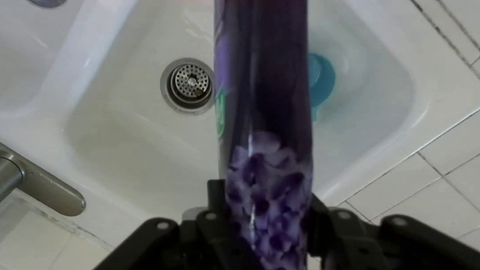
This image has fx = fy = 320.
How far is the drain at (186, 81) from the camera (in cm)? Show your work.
Real span ≈ 10.8 cm
Edge pixels: (186, 58), (186, 113)
Span in pixels = 113 - 58 = 55 px
Distance = focal length * real span / span in pixels = 320 * 10.8 / 55 = 62.8 cm
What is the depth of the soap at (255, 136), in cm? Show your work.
Real span ≈ 3.7 cm
Edge pixels: (218, 138), (311, 134)
Span in pixels = sqrt((311 - 218)^2 + (138 - 134)^2) = 93 px
Distance = focal length * real span / span in pixels = 320 * 3.7 / 93 = 12.7 cm
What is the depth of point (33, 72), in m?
0.624
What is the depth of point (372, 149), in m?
0.440
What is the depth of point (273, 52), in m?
0.123
